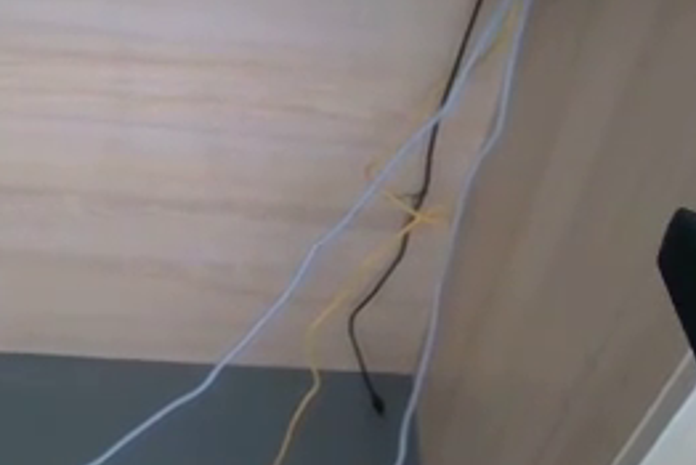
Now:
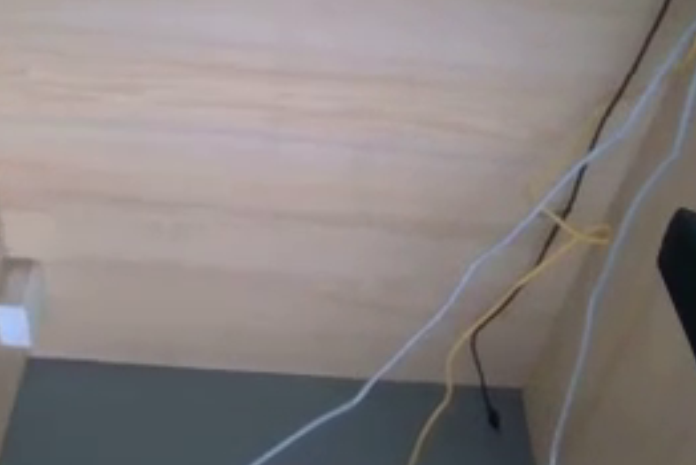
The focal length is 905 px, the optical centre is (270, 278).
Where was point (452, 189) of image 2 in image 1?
[307, 174]
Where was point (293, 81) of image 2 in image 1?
[130, 66]
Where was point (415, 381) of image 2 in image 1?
[302, 368]
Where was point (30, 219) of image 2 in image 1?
out of view
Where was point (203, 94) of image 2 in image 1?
[43, 80]
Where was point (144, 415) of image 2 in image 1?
[26, 404]
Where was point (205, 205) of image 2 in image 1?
[65, 193]
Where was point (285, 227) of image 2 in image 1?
[147, 213]
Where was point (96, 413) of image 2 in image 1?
out of view
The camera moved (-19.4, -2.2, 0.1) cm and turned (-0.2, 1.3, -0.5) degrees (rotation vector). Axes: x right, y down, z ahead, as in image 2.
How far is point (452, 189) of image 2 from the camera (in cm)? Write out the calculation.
Match in image 1: (307, 174)
Lens distortion: small
With the camera's turn undone = (307, 174) rotated by (0.2, -1.3, 0.5) degrees = (287, 171)
Shift in x = 287 - 452 = -165 px
Pixels from centre = 287 - 270 = 17 px
Depth = (focal length · move right - pixels from centre · move ahead) / shift = (905 · (-19.4) - 17 · 0.1) / (-165) = (-17557 - 1.7) / (-165) = -17558.7 / (-165) = 106.4 cm
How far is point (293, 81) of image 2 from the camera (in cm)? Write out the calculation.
Match in image 1: (130, 66)
Lens distortion: small
With the camera's turn undone = (130, 66) rotated by (0.2, -1.3, 0.5) degrees = (111, 61)
Shift in x = 111 - 293 = -182 px
Pixels from centre = 111 - 270 = -159 px
Depth = (focal length · move right - pixels from centre · move ahead) / shift = (905 · (-19.4) - (-159) · 0.1) / (-182) = (-17557 - (-15.9)) / (-182) = -17541.1 / (-182) = 96.4 cm
